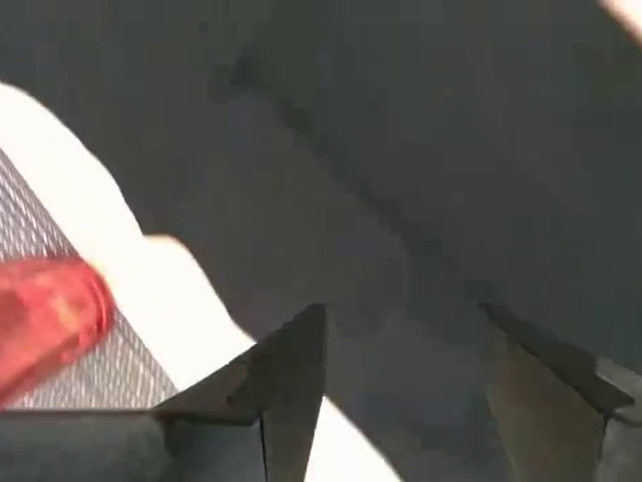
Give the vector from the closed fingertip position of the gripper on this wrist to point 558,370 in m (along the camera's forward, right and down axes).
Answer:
(-0.042, 0.018, 0.002)

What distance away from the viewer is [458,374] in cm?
20.8

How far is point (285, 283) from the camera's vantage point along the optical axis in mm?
227

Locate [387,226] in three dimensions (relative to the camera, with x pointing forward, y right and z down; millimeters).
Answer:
(204, 32, -7)

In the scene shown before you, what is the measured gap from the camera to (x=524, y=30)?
0.171 metres

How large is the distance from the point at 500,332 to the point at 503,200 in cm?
11.5

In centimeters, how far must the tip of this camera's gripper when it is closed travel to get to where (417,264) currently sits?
9.9

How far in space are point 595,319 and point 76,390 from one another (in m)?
0.302

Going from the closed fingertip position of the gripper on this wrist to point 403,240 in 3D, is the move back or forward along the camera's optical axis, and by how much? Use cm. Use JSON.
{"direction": "forward", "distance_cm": 9.6}

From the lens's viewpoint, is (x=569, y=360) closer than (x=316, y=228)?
Yes

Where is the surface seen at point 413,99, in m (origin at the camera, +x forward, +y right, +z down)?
(0.190, 0.042, -0.063)

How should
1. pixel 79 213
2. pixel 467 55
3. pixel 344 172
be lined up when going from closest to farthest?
1. pixel 467 55
2. pixel 344 172
3. pixel 79 213

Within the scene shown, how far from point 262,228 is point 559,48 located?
0.512 ft

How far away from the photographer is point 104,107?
0.781 feet

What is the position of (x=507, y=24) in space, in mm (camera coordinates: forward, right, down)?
(173, 77, -89)

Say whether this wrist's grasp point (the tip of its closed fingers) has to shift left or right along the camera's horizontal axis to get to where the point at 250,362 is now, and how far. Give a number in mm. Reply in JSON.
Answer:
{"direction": "left", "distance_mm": 32}

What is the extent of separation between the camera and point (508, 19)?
0.172m

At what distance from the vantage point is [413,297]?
0.680 ft

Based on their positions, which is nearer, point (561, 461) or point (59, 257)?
point (561, 461)

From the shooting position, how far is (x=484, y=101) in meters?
0.181

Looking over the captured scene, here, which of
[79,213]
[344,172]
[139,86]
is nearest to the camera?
[344,172]

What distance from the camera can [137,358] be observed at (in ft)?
0.876

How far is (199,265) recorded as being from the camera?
0.789 ft

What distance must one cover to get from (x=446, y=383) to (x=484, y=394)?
0.019 metres

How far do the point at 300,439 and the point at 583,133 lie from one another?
0.550 feet

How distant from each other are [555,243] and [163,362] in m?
0.222

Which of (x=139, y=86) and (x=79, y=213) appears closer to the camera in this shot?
(x=139, y=86)
